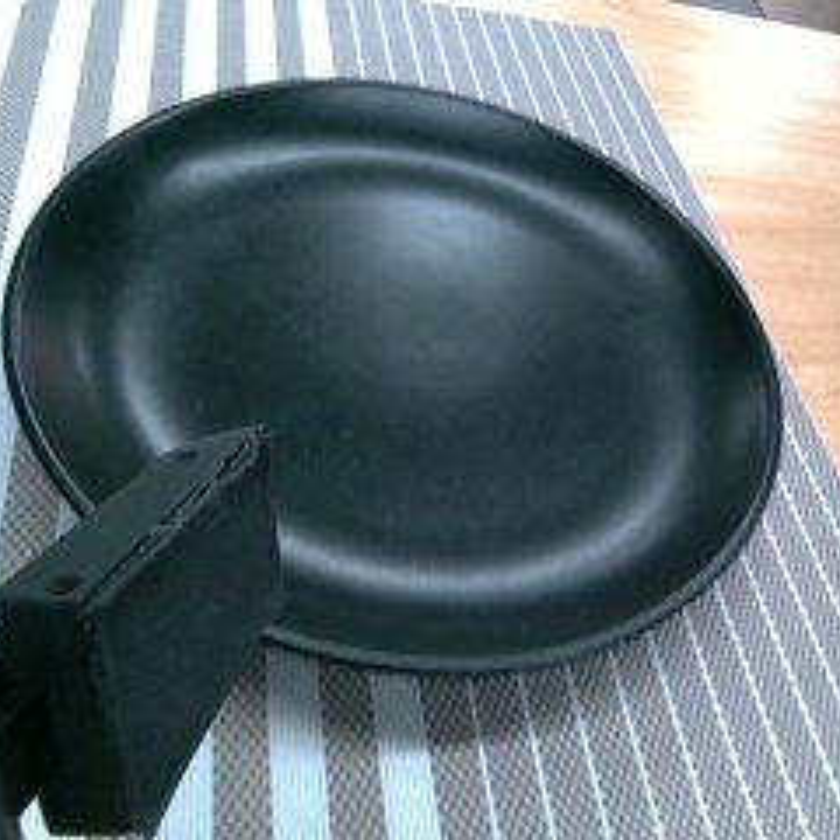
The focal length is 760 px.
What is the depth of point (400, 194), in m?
0.267
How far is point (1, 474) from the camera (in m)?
0.178
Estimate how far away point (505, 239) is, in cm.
27.1
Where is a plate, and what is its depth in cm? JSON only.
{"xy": [348, 264], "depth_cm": 24.2}
